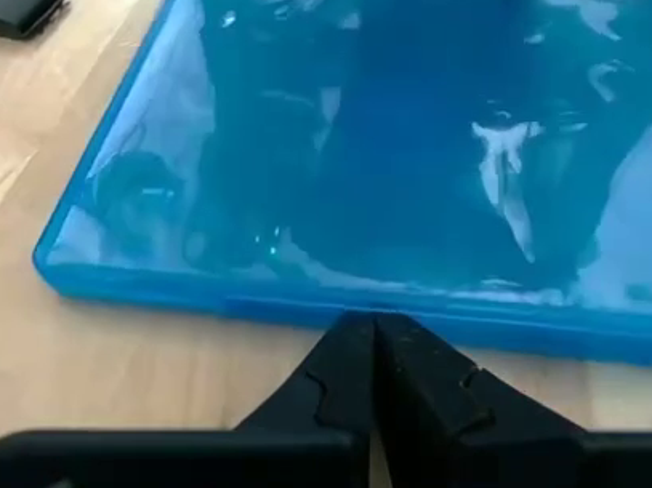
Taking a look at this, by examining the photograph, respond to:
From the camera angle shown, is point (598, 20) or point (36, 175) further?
point (598, 20)

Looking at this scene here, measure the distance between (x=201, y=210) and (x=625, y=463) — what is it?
0.096 meters

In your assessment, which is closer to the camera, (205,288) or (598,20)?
(205,288)

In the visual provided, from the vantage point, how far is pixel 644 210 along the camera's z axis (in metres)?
0.119

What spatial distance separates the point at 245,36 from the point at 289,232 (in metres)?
0.069

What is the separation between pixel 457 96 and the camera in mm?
138

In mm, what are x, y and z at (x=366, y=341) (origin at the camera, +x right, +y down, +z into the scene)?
(7, 16, 86)

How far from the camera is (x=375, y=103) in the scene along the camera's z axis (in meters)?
0.136

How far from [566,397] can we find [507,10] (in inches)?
4.71

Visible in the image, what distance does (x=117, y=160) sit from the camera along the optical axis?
0.123 meters

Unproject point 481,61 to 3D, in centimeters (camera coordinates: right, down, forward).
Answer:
(4.4, -5.2, 14.7)

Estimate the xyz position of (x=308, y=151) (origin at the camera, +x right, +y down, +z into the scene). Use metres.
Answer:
(-0.004, -0.022, 0.126)

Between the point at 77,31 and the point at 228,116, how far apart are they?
0.207 feet

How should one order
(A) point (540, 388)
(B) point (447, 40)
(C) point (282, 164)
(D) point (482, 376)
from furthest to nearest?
(B) point (447, 40)
(C) point (282, 164)
(A) point (540, 388)
(D) point (482, 376)

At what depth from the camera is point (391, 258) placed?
111 mm

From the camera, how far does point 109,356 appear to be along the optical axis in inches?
4.06

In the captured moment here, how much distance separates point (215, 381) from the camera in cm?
10.1

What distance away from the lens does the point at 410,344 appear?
8.5cm

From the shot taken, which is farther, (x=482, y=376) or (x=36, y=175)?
(x=36, y=175)

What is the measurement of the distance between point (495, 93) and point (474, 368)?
0.292ft

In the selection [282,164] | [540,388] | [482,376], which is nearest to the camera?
[482,376]

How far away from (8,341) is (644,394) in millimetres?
124

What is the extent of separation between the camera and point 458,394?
0.068 m
